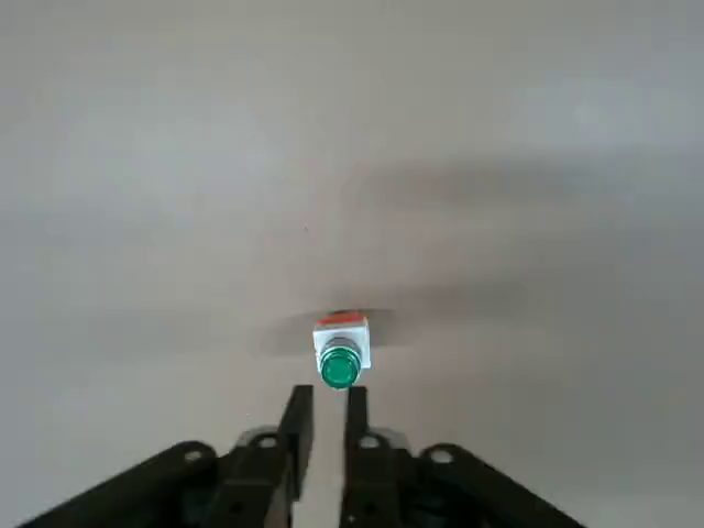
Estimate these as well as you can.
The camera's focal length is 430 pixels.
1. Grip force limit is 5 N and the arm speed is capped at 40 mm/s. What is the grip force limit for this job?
The grip force limit is 5 N.
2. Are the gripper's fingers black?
Yes, the gripper's fingers are black.
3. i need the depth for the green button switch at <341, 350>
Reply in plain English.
Around 265 millimetres.
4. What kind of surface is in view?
It is a plain, smooth, pale greyish surface with soft shadows and reflections on it.
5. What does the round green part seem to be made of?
It seems to be made of shiny, slightly see-through plastic.
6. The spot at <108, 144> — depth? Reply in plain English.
Maybe 306 millimetres.
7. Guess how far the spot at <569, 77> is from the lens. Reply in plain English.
About 293 millimetres from the camera.
